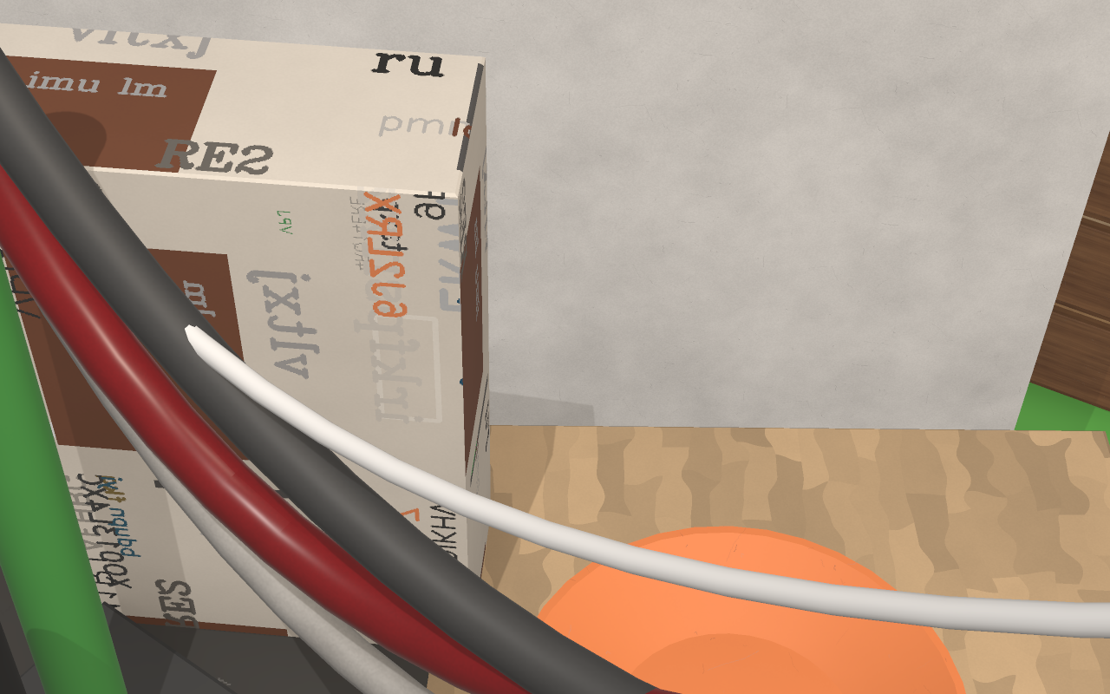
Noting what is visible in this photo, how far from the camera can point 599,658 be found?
0.337 metres

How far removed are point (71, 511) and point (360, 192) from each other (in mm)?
120

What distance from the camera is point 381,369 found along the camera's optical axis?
50.5cm

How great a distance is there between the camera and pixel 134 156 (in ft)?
1.518

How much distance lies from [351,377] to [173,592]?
0.450ft

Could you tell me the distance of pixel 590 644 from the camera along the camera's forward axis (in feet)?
1.956

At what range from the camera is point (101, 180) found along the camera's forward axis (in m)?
0.462

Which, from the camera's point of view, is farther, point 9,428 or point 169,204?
point 169,204

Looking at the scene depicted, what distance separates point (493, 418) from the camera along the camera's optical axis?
846mm

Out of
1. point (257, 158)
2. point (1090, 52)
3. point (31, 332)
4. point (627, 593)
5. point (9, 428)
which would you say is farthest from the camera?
point (1090, 52)

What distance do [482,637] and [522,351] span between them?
18.67 inches

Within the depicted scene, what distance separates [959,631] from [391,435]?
23.0 centimetres

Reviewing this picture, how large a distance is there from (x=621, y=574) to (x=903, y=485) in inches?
5.07

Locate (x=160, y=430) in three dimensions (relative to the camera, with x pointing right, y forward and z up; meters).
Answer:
(-0.087, 0.378, -0.019)

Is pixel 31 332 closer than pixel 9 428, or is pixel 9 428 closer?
pixel 9 428

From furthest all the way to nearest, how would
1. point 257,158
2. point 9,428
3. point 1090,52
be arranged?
point 1090,52, point 257,158, point 9,428

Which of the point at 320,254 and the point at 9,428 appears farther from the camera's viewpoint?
the point at 320,254

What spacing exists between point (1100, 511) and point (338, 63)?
351 millimetres

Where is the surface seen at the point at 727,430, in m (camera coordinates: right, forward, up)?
(0.069, 0.684, -0.034)

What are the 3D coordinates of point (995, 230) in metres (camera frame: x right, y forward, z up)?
(0.196, 0.758, 0.052)

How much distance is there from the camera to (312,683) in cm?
59.7

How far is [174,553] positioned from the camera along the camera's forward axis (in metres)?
0.580

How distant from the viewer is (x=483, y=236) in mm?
535
